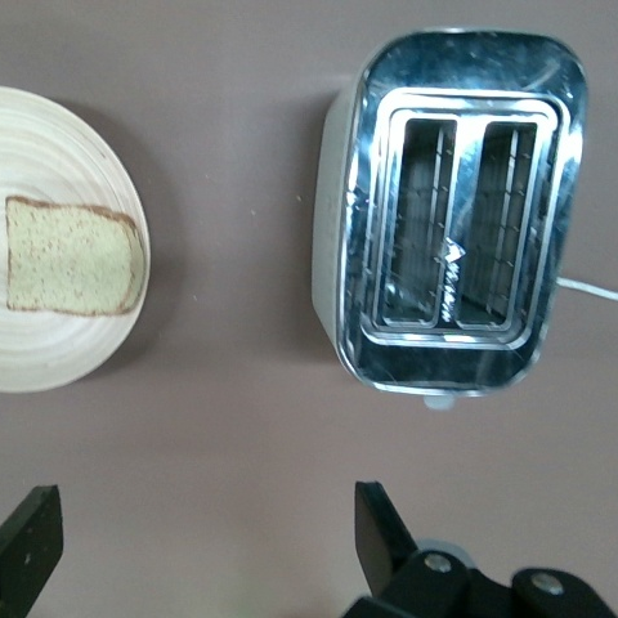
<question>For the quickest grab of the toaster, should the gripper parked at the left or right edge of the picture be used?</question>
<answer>right</answer>
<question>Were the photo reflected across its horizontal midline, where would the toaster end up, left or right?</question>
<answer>right</answer>
